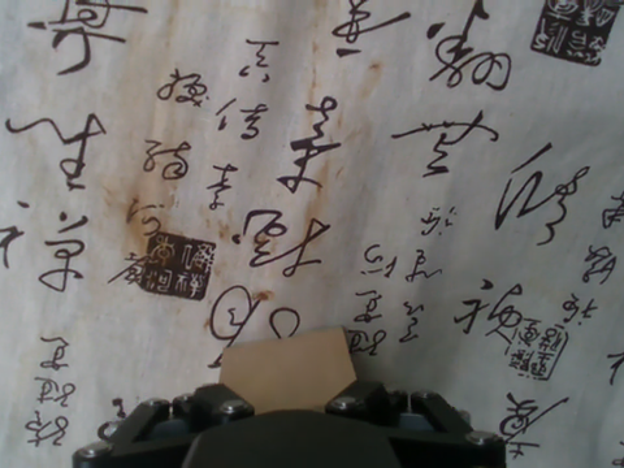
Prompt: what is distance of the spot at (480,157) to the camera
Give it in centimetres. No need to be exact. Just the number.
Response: 27

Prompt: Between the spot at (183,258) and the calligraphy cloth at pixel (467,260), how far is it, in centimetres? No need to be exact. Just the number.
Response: 13

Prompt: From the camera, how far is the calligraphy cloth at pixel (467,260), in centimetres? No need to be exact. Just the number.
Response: 28

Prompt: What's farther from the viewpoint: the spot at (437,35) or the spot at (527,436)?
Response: spot at (527,436)

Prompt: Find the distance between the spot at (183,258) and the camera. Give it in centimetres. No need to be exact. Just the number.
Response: 27

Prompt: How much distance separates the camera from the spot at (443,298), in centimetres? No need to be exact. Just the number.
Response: 29

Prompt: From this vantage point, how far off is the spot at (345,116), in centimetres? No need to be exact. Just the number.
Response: 25

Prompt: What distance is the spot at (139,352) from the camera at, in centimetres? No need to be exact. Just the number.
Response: 28

